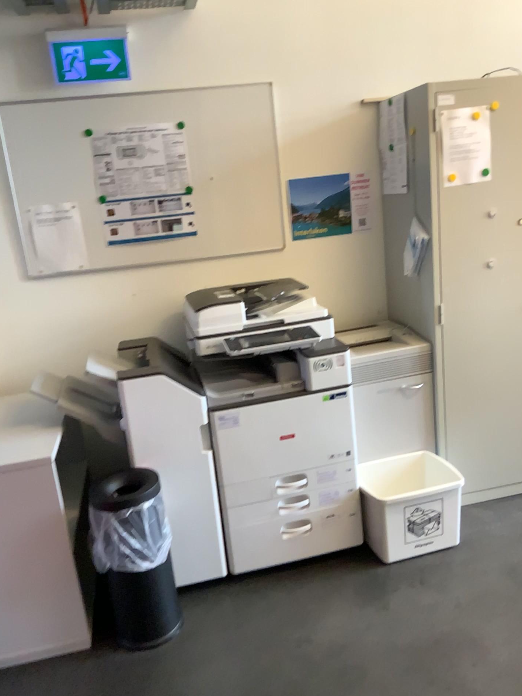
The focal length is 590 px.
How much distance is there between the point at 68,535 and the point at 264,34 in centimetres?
230

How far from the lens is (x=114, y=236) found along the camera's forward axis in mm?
2668

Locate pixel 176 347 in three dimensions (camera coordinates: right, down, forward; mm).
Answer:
(-398, -4, 2742)

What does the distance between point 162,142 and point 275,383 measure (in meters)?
1.19

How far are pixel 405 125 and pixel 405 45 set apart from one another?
1.75 feet

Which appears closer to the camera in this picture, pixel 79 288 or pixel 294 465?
pixel 294 465

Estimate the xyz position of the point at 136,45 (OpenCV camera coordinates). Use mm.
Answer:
(-532, -1299, 2503)

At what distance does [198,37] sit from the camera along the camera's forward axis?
8.37ft

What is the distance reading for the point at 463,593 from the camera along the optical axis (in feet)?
7.36

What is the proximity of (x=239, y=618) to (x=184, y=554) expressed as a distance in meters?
0.32

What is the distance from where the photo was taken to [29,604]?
6.79 ft

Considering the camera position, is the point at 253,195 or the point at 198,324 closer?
the point at 198,324

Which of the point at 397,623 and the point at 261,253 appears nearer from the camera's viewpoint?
the point at 397,623

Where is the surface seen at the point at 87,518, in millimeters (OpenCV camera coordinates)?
(-616, 605, 2093)

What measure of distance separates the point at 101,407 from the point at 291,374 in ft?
2.60

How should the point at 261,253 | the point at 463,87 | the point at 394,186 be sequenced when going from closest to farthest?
the point at 463,87
the point at 394,186
the point at 261,253

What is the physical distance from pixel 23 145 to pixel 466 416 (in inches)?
90.8

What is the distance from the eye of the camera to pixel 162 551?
86.1 inches

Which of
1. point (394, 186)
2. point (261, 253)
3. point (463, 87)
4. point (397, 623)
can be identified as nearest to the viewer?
point (397, 623)

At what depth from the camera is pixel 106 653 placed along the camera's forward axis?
7.02 feet

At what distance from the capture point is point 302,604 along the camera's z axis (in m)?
2.28

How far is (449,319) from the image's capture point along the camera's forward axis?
2.60m

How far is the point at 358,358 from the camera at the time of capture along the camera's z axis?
248 cm
